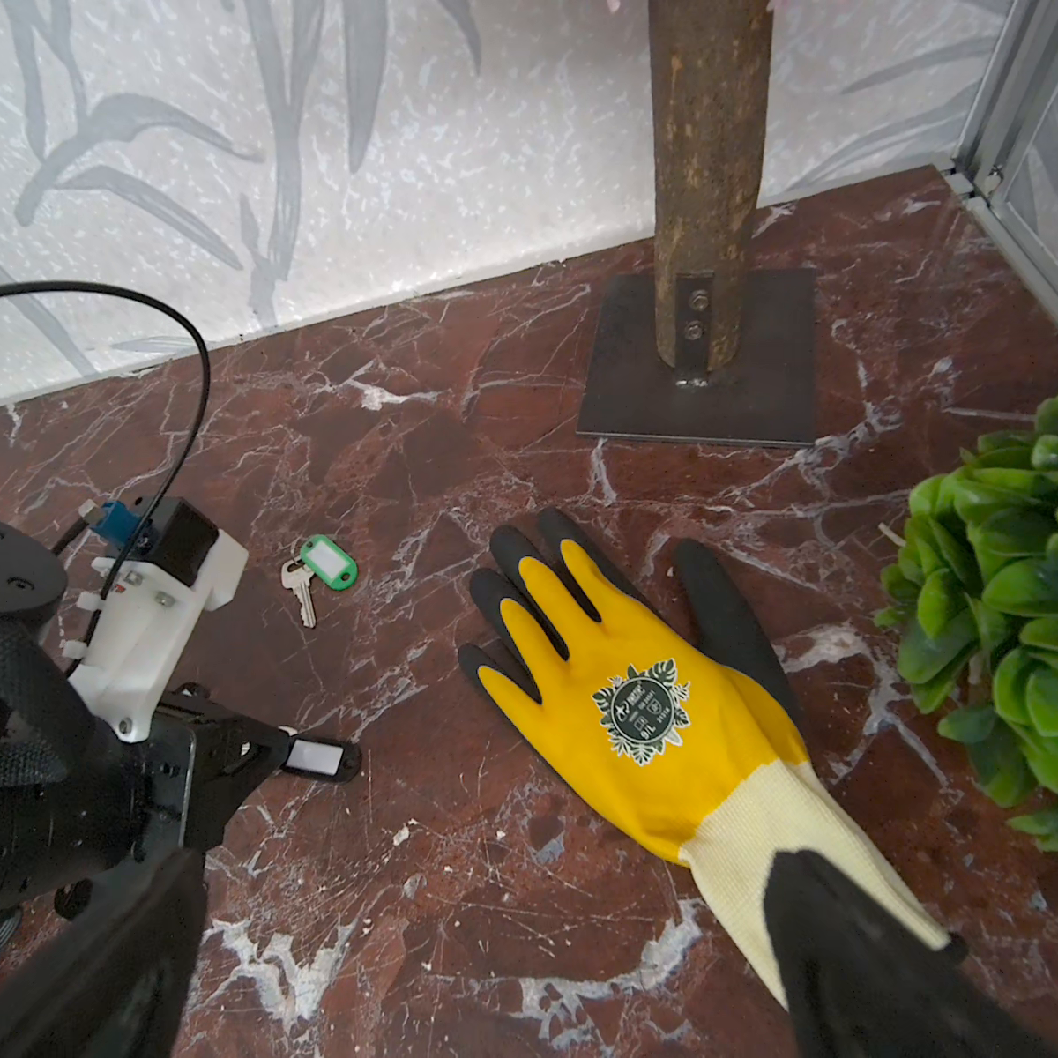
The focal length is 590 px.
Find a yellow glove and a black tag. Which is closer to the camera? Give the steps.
Yellow glove: at (644, 697), depth ≈ 28.2 cm
Black tag: at (317, 756), depth ≈ 32.3 cm
Compare the depths: 28.2 < 32.3
Answer: yellow glove
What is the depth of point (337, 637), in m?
0.37
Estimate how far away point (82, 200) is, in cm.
47.8
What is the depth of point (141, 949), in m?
0.08
